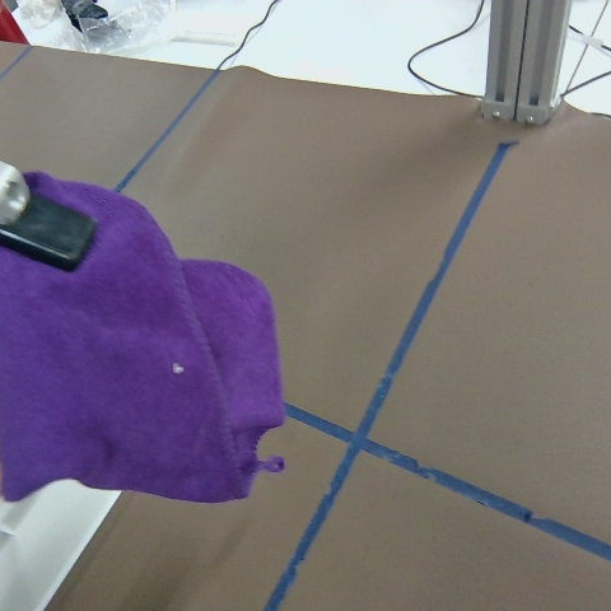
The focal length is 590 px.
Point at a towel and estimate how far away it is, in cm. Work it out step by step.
Position in the image: (125, 372)
Edge pixels: (102, 188), (136, 491)
Apparent size = √((136 - 102)² + (491 - 188)²) = 305 px
Real size ≈ 10.9 cm
Distance from the camera = focal length · real size / apparent size = 590 · 10.9 / 305 = 21.1 cm
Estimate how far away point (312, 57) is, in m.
0.945
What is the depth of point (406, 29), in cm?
91.9
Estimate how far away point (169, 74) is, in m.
0.836
